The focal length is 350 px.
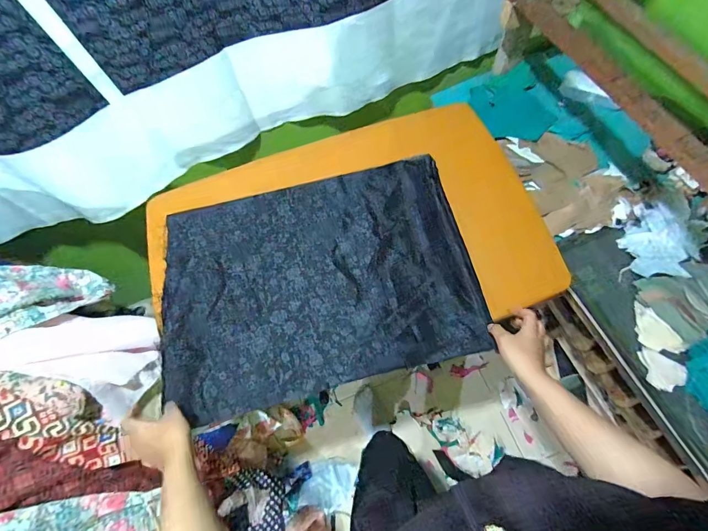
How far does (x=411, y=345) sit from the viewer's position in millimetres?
603

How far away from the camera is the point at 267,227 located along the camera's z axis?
694mm

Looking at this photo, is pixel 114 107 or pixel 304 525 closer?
pixel 114 107

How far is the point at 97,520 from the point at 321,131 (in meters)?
0.969

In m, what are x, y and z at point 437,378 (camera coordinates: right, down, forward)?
(0.301, 0.409, 1.261)

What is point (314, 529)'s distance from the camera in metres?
1.060

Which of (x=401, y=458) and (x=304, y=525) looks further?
(x=304, y=525)

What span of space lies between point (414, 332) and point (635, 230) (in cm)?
52.9

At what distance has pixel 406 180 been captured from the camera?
704 mm

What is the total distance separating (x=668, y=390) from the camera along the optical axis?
0.622 m

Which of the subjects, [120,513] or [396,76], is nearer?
[120,513]

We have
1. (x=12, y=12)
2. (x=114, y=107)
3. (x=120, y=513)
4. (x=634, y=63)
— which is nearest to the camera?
(x=12, y=12)

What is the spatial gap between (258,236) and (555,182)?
678 millimetres

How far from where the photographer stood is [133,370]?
0.718 m

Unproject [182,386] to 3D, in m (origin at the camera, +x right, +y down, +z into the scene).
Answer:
(-0.287, 0.202, 0.584)

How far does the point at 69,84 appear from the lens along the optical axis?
0.586 m

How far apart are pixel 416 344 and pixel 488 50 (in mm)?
827

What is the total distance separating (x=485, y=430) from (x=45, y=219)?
1.394 m

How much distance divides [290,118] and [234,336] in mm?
581

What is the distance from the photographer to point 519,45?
0.859 m

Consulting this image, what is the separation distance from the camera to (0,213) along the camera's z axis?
78.7 centimetres

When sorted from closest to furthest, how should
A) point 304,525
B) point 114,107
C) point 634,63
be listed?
point 114,107, point 634,63, point 304,525

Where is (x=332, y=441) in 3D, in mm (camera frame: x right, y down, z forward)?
(-75, 604, 1199)
